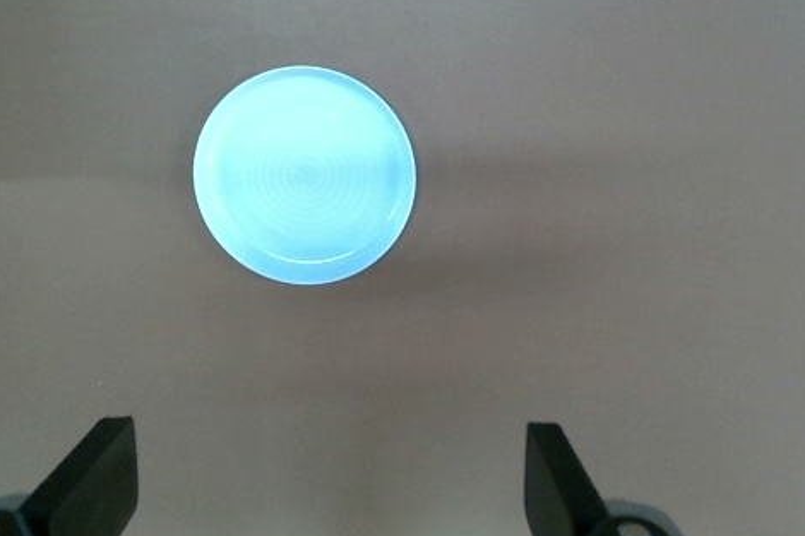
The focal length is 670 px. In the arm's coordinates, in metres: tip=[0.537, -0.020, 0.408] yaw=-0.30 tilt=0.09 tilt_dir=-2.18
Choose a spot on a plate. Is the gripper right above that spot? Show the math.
Plate: pixel (302, 153)
Spot straight below the gripper: (376, 173)
Offset right in the picture ≈ -0.063 m
Offset up in the picture ≈ 0.017 m
Picture right, in the arm's axes = (cos(yaw), sin(yaw)) = (cos(-0.30), sin(-0.30)) = (0.955, -0.296)
Picture up, in the arm's axes = (-sin(yaw), cos(yaw)) = (0.296, 0.955)
Move = offset right × picture right + offset up × picture up = -0.063 × (0.955, -0.296) + 0.017 × (0.296, 0.955) = (-0.055, 0.035) m
Target = tip + move = (0.537, -0.020) + (-0.055, 0.035) = (0.482, 0.015) m
Distance to move = √((-0.055)² + 0.035²) = 0.065 m
Lined up (within 0.02 m)? 0.065 ≥ 0.02, so no
